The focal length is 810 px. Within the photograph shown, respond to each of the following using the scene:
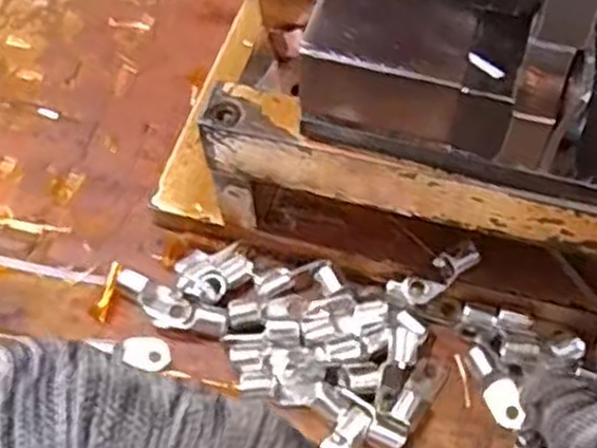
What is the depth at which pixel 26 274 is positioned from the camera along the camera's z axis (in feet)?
1.14

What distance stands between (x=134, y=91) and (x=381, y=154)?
0.17 meters

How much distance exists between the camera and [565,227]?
26.2 centimetres

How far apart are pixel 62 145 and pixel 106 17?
78mm

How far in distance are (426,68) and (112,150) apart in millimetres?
189

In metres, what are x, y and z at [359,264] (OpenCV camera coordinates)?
(0.025, 0.016, 0.329)

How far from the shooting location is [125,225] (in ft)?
1.16

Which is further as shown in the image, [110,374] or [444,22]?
[444,22]

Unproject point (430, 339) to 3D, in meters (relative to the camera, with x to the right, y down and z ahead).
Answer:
(0.052, 0.046, 0.321)

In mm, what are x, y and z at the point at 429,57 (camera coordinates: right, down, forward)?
(38, -48, 230)

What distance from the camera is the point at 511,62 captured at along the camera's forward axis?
0.753 feet

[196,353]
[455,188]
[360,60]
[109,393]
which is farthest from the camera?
[196,353]

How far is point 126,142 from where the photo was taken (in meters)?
0.38

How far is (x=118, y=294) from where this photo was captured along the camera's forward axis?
33.7 cm

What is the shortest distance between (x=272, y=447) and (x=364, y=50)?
4.45 inches

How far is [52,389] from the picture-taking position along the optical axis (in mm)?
185

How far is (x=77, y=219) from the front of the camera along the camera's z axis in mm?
357

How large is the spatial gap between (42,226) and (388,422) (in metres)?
0.17

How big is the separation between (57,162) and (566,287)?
0.746 ft

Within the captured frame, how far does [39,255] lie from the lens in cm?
35.2

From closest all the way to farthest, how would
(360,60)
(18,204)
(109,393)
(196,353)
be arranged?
(109,393), (360,60), (196,353), (18,204)

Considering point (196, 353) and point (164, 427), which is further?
point (196, 353)
